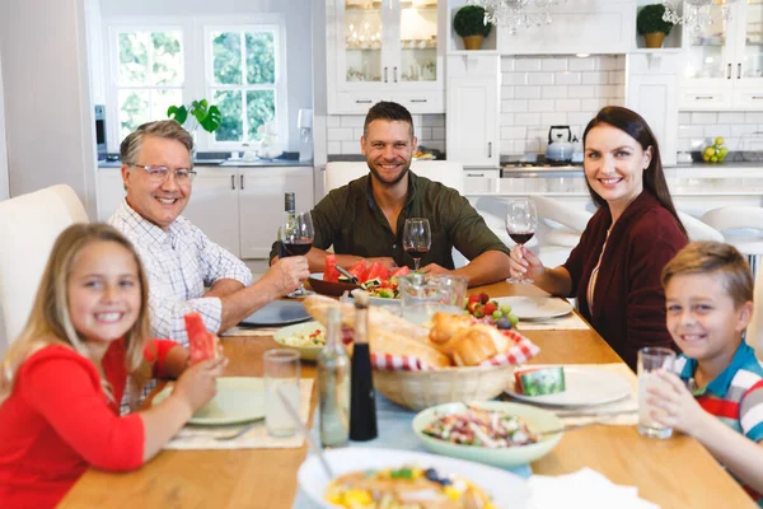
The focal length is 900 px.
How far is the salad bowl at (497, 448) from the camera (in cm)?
131.2
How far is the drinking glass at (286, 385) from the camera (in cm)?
144.7
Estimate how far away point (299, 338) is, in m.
1.962
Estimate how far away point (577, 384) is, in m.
1.649
